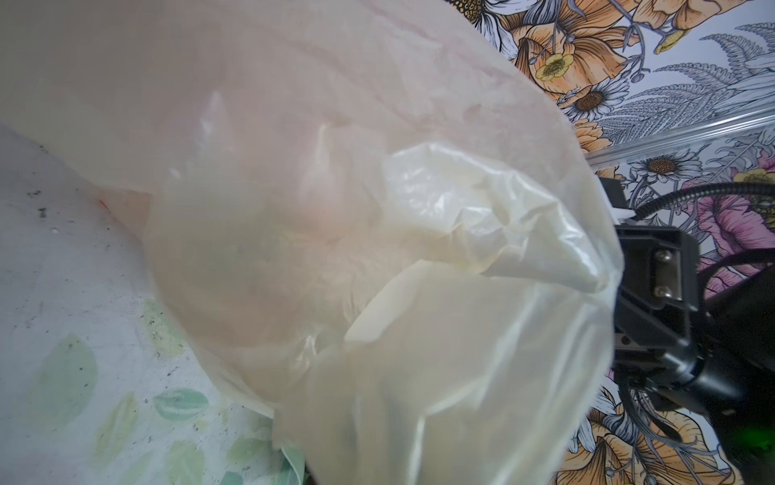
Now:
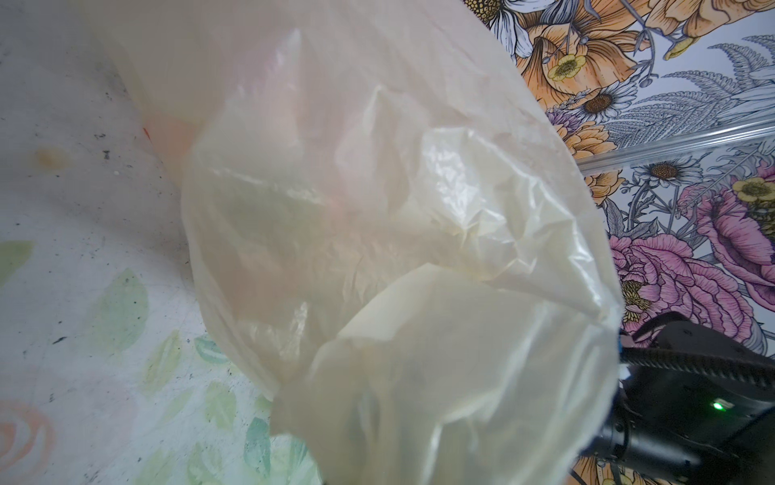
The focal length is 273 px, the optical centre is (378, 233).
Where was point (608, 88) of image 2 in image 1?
[599, 85]
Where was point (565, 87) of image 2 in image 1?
[554, 86]
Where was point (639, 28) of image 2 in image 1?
[627, 23]
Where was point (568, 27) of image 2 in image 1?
[553, 26]
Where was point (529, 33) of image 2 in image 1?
[513, 34]
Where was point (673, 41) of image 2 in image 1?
[663, 35]
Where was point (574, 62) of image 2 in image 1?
[562, 61]
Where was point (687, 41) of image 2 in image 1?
[678, 33]
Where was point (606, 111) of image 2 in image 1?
[598, 108]
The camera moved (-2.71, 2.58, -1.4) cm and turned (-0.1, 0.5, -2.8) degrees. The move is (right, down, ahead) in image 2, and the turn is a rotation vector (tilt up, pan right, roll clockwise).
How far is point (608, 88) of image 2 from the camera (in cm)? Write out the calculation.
Same point in image 1: (599, 85)
Lens distortion: small, but non-square pixels can throw off triangulation
Estimated depth ≈ 61.2 cm
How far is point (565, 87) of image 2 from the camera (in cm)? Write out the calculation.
Same point in image 1: (554, 86)
Lens distortion: small, but non-square pixels can throw off triangulation
Estimated depth ≈ 62.3 cm
